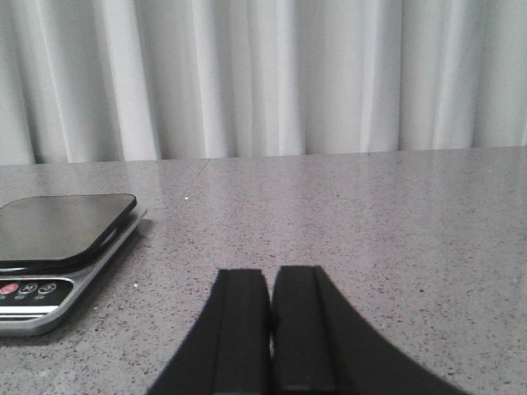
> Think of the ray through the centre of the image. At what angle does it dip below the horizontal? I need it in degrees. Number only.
21
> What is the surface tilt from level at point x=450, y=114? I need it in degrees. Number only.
85
